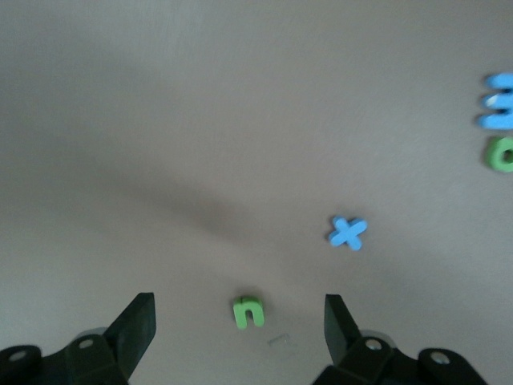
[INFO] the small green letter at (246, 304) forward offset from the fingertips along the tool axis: 8.5 centimetres
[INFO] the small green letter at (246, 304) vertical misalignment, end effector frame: 3.3 centimetres down
